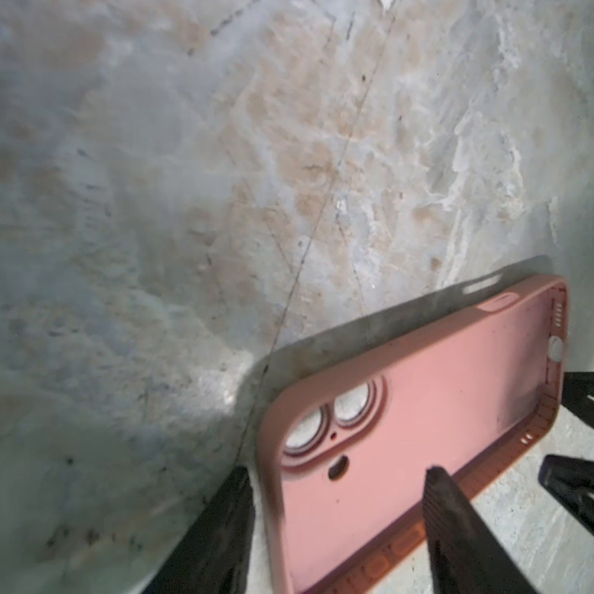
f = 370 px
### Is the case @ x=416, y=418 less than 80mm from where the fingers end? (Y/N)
Y.

